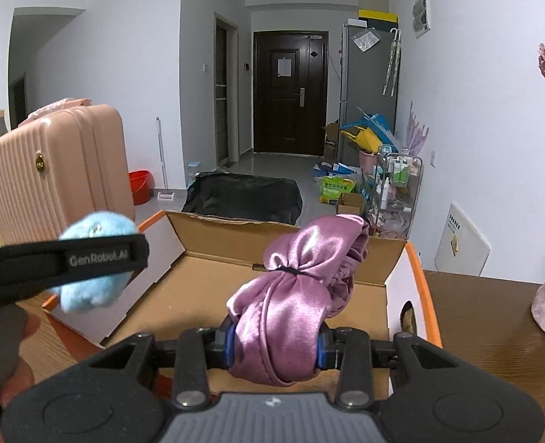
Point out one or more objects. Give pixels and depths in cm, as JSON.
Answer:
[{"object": "wooden table", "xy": [490, 317], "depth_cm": 26.2}]

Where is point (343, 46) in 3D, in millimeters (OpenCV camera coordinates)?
(662, -1687, 2219)

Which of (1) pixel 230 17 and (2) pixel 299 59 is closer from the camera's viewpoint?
(1) pixel 230 17

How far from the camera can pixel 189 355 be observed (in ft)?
0.242

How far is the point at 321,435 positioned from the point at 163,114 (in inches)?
109.31

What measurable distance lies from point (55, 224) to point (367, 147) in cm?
230.6

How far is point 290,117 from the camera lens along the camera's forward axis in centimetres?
428.7

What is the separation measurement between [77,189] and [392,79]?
8.948 feet

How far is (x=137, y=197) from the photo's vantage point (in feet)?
8.505

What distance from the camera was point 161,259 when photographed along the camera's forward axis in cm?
34.4

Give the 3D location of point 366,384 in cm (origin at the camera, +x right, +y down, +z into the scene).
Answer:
(2.4, 4.0, 5.8)

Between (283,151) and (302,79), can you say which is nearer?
(302,79)

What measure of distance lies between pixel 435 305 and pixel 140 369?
1.106ft

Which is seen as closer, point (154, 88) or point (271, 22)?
point (154, 88)

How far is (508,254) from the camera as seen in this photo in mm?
625

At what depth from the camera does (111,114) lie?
342 mm

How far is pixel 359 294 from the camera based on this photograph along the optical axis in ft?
1.035

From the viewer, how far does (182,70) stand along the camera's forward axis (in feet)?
7.356
